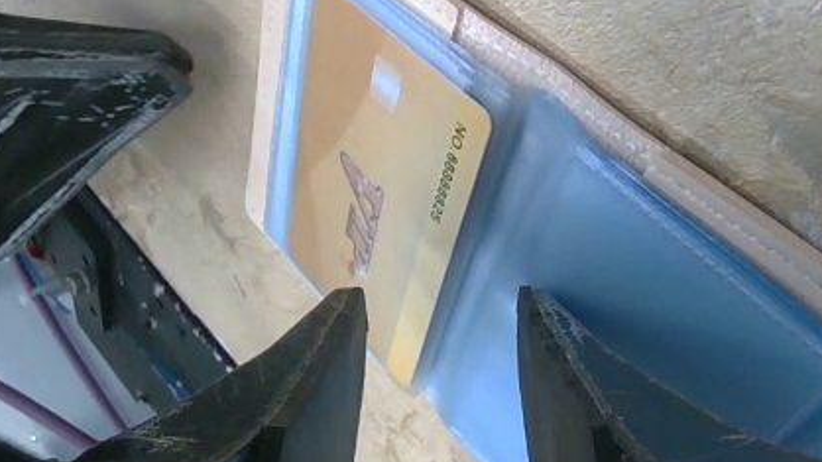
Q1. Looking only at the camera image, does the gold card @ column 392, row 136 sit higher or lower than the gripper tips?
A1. Higher.

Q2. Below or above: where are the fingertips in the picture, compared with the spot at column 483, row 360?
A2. Above.

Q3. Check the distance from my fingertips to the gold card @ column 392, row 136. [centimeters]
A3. 3.6 cm.

